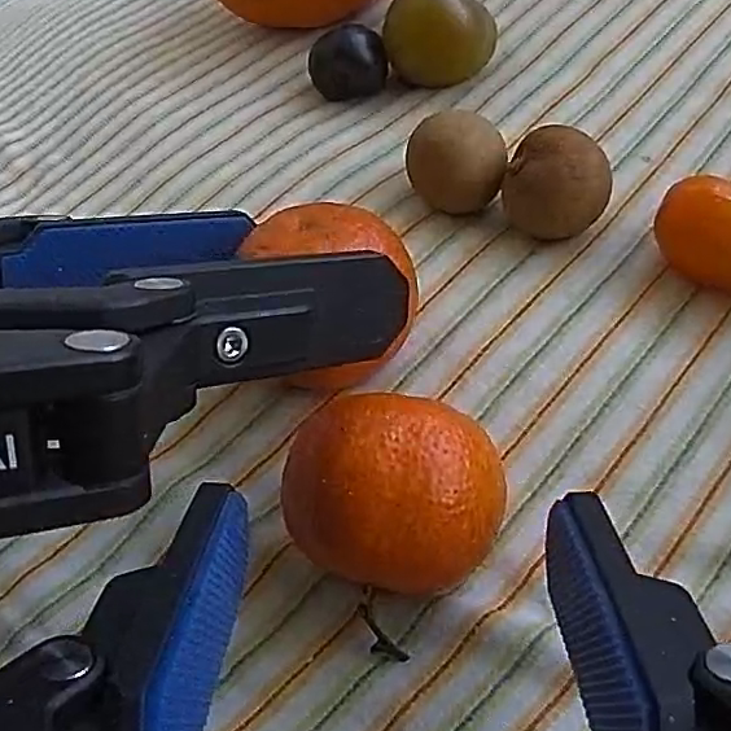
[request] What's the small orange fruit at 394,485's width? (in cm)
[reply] 3.6cm.
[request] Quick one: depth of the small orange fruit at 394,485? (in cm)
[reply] 11.9cm.
